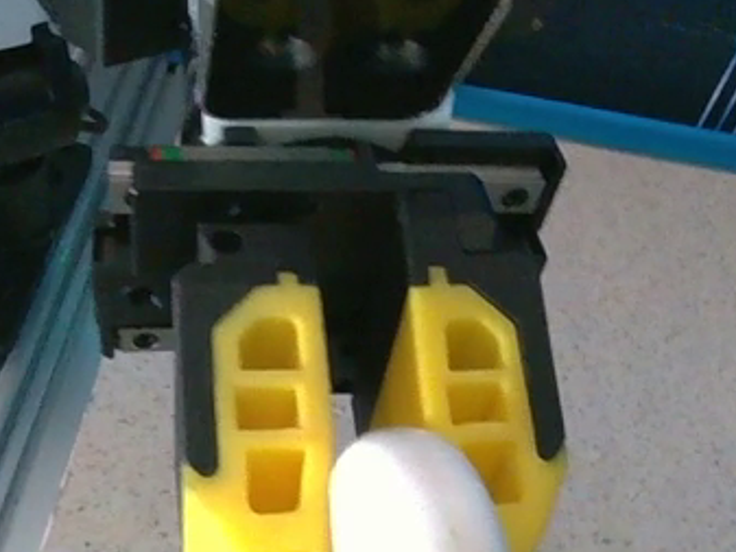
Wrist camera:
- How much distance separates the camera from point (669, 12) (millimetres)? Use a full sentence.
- The distance between the lens and point (669, 12) is 777 mm.
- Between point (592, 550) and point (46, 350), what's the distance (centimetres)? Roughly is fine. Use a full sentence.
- Measured in 3D, the distance from point (592, 550) to point (46, 350) is 33 cm.
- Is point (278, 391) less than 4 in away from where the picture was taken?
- No.
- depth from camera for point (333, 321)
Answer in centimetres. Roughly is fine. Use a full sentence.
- Along the camera's viewing axis, point (333, 321) is 19 cm out.
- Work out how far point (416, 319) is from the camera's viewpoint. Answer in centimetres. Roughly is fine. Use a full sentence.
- The z-distance from the camera to point (416, 319) is 16 cm.
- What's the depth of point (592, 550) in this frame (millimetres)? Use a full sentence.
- The distance between the lens and point (592, 550) is 471 mm.
